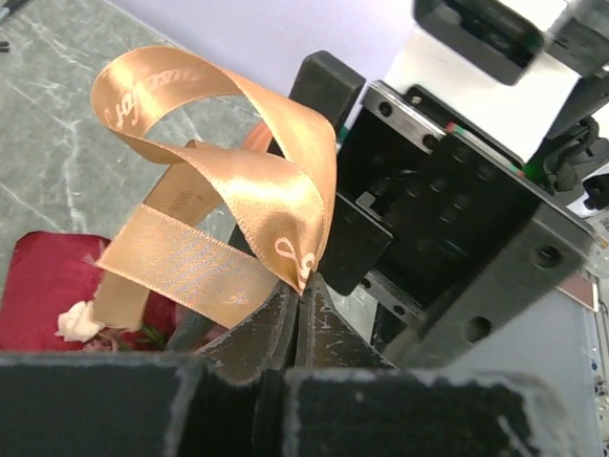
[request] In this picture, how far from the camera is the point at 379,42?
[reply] About 738 millimeters
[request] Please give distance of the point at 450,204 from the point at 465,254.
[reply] About 21 millimeters
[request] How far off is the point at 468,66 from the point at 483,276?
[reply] About 73 millimeters
